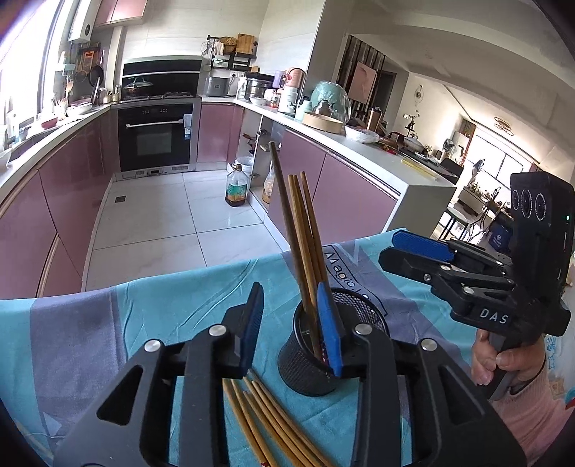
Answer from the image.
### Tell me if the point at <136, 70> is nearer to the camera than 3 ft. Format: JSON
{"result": false}

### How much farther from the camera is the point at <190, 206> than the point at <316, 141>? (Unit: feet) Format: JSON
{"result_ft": 2.1}

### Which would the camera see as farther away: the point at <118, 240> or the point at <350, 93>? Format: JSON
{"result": "point at <350, 93>"}

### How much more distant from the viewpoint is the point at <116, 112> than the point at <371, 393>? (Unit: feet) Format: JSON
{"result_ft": 3.8}

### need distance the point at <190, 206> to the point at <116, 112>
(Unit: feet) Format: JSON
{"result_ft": 3.7}

